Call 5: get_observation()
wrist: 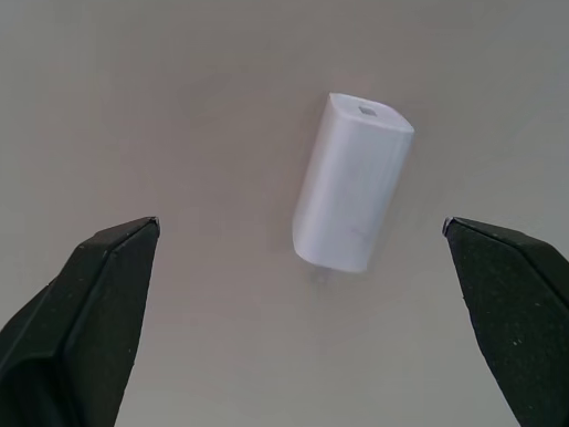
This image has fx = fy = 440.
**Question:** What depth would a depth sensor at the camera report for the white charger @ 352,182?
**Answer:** 13.7 cm.

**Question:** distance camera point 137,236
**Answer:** 8.7 cm.

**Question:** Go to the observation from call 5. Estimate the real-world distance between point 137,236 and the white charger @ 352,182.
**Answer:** 7.3 cm.

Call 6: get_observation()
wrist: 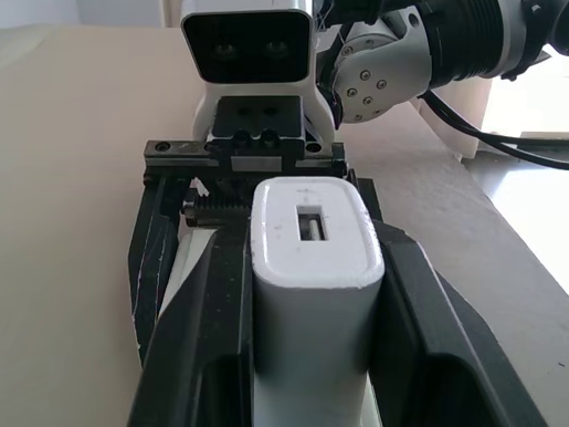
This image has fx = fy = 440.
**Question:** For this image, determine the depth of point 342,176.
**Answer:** 16.6 cm.

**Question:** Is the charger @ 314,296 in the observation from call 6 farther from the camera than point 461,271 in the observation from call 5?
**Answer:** Nope.

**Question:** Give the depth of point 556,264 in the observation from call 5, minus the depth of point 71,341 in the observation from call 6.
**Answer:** -7.9 cm.

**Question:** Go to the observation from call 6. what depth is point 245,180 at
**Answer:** 16.9 cm.

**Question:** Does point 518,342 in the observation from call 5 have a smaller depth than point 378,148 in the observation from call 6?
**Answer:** Yep.

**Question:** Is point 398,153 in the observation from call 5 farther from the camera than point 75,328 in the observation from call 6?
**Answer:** Nope.

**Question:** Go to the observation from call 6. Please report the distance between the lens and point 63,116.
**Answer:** 33.0 cm.

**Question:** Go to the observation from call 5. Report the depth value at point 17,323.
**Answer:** 6.1 cm.

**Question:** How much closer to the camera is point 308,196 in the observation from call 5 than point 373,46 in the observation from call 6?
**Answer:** 8.8 cm.

